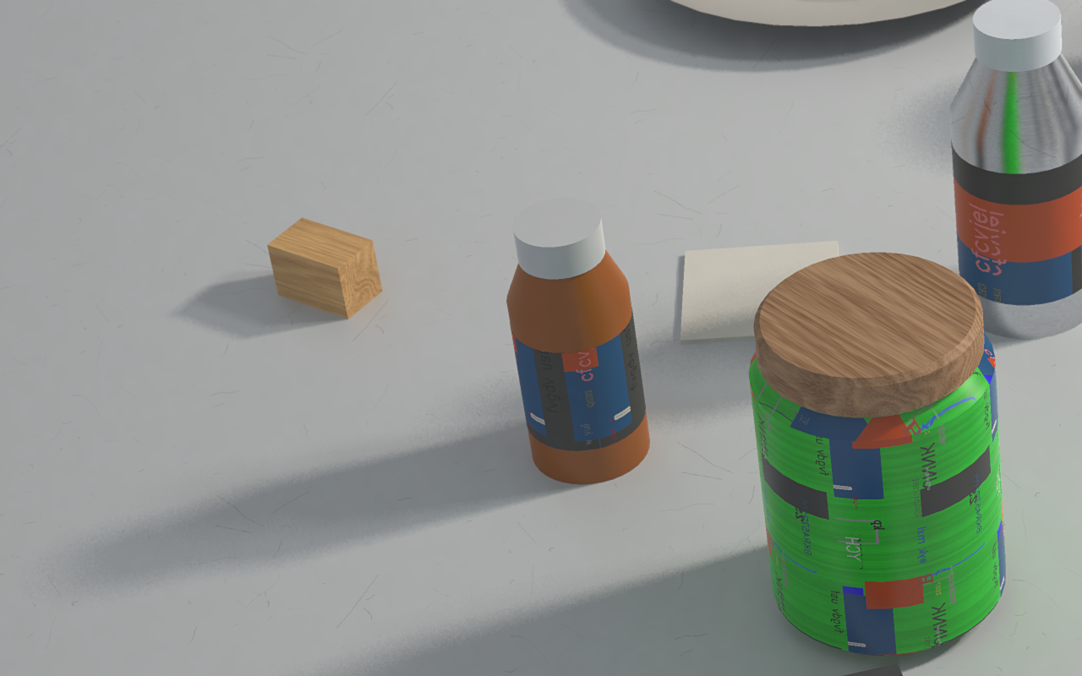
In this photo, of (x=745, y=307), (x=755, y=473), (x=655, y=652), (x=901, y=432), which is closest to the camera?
(x=901, y=432)

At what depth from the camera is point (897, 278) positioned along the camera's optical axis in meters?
0.924

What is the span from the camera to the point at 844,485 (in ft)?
2.968

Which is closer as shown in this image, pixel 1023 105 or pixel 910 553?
pixel 910 553

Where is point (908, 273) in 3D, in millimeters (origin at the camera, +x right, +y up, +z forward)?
(114, 20, 926)

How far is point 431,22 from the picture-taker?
4.344 feet

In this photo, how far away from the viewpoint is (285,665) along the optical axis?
984mm

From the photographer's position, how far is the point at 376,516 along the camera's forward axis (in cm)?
104.2

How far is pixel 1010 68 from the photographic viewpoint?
3.356 feet

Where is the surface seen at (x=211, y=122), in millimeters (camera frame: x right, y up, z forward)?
(-141, 93, 1278)

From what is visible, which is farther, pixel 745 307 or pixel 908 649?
pixel 745 307

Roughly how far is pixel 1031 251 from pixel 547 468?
0.616ft

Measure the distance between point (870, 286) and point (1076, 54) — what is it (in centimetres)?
34.6

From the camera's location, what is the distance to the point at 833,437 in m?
0.895

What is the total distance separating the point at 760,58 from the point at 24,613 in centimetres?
41.8

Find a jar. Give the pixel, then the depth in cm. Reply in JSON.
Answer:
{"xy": [879, 453], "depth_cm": 89.5}

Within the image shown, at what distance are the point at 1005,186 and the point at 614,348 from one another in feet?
0.494

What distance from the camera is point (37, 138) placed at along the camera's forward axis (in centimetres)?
128.6
